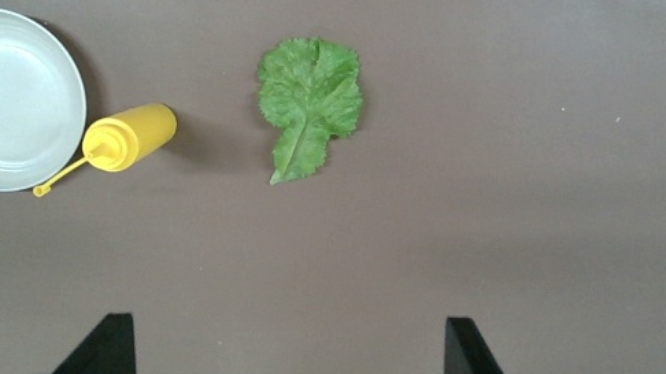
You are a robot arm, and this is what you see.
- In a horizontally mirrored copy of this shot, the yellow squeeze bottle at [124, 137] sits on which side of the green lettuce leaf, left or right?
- right
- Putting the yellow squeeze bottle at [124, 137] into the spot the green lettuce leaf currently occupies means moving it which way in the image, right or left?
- right
